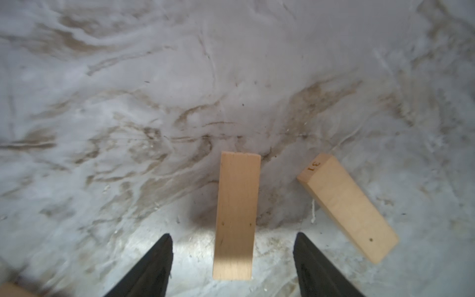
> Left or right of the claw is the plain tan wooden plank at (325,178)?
right
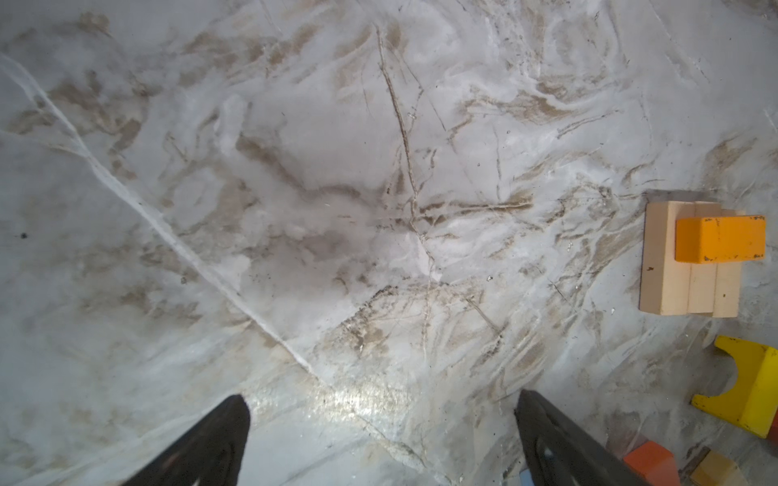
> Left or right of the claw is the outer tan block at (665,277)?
right
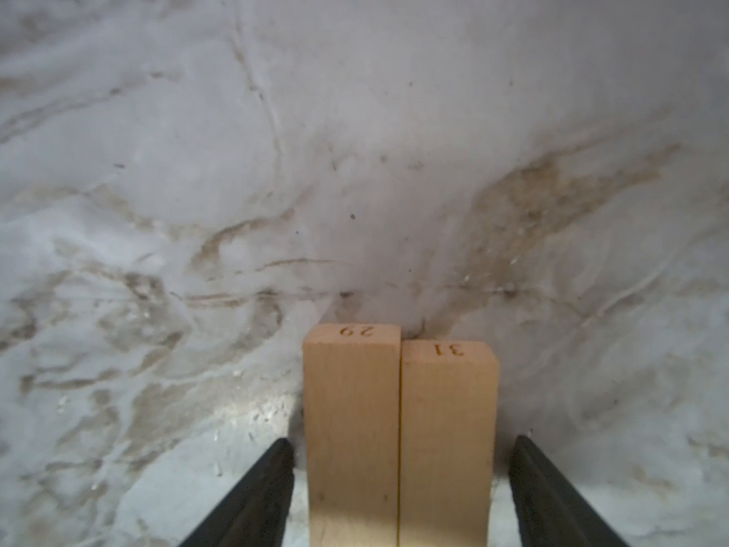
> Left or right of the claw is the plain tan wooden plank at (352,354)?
left
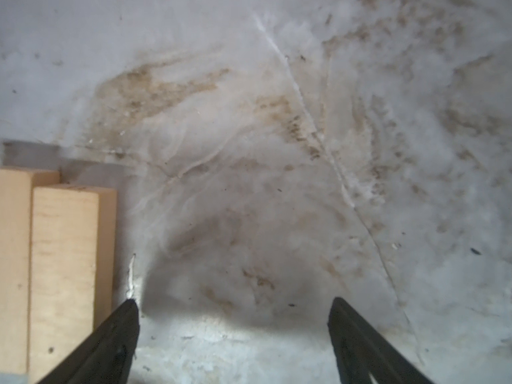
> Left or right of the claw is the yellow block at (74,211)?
left
